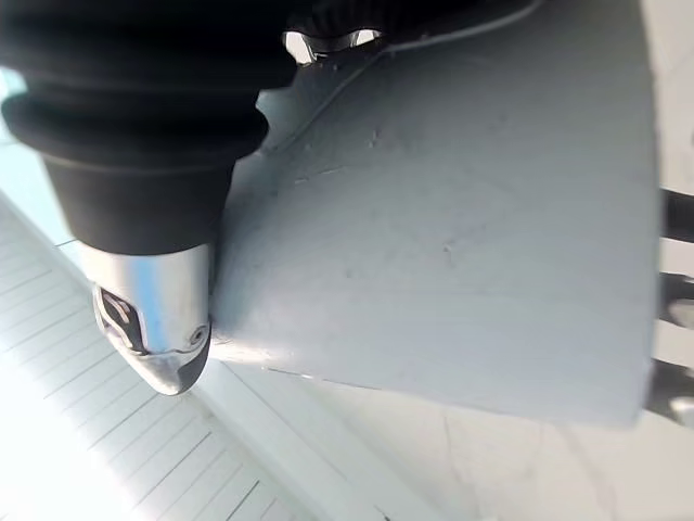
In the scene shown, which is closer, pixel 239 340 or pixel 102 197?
pixel 102 197

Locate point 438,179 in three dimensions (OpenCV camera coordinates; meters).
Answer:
(0.019, -0.018, 0.063)

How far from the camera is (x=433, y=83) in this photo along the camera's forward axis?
2.42 inches

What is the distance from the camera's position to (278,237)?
7.7 cm

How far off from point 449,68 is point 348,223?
0.034 metres

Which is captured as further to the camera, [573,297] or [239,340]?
[239,340]

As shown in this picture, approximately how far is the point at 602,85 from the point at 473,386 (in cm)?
5.4

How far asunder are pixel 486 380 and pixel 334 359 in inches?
1.31

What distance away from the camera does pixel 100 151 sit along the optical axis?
0.169 ft

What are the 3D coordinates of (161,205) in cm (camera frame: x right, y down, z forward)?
(-3.3, -1.2, 6.0)

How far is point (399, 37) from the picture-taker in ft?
0.210

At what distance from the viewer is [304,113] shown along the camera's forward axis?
70 mm

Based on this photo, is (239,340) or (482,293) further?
(239,340)

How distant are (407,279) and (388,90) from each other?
3.6 cm

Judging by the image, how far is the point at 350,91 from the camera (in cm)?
6.4

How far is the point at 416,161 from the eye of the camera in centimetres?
6.4

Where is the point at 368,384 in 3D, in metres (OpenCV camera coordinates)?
(0.007, 0.026, 0.077)

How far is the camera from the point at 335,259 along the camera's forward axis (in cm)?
7.3

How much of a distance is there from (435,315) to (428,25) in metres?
0.056

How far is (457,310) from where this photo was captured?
63 millimetres
